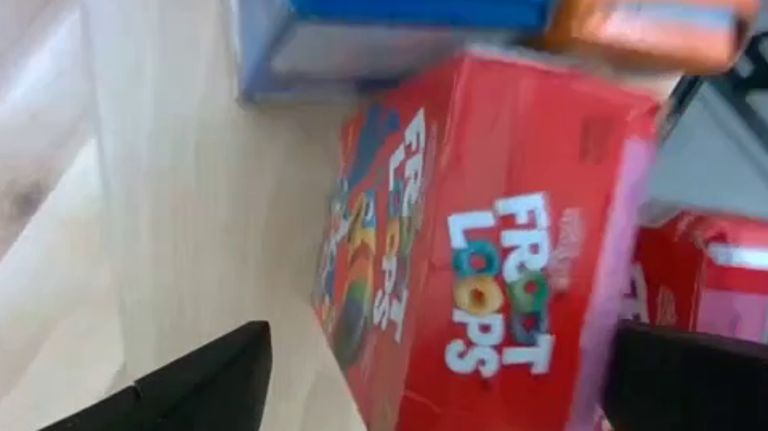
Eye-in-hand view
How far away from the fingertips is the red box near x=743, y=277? Right now, the red box near x=743, y=277 is 66 millimetres from the gripper tips.
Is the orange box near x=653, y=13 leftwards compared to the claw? no
